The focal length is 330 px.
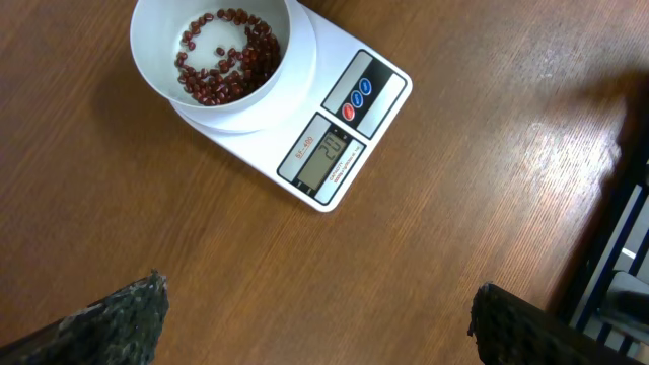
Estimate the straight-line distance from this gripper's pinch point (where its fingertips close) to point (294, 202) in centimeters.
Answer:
22.1

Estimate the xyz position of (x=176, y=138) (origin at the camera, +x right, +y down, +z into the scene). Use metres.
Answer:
(-0.145, -0.044, 0.321)

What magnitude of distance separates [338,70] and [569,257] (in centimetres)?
28.0

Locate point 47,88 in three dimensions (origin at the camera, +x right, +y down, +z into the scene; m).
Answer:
(-0.279, -0.095, 0.327)

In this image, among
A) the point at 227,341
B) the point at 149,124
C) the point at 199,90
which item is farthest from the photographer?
the point at 149,124

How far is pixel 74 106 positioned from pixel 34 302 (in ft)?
0.623

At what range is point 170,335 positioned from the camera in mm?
301

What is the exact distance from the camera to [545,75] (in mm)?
328

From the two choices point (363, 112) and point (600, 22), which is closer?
point (363, 112)

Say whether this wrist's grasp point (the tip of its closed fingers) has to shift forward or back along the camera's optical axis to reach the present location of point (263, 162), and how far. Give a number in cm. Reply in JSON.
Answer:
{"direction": "forward", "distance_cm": 19.9}

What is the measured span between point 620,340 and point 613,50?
278 millimetres

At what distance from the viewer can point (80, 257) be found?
30.9 cm

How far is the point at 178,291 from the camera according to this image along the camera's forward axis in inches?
12.01

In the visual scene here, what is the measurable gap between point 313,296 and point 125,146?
233mm

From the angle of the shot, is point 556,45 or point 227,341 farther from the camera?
point 556,45

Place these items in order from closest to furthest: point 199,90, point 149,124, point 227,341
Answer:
point 199,90 < point 227,341 < point 149,124

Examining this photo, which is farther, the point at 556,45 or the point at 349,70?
the point at 556,45

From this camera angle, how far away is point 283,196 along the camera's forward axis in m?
0.315

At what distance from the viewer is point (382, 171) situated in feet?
1.040

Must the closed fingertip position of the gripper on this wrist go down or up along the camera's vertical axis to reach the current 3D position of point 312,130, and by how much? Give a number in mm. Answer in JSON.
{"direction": "up", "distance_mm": 82}

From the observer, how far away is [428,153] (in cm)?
31.9

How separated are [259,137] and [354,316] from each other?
185 mm

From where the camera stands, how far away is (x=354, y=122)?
0.304 m

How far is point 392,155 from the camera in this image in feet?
1.046

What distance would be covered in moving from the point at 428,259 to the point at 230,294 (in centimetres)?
18.7

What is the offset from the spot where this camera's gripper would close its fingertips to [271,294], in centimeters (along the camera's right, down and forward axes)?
(-4.9, 6.9, 21.0)

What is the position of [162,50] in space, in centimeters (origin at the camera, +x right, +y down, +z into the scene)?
(-13.4, -11.0, 27.0)
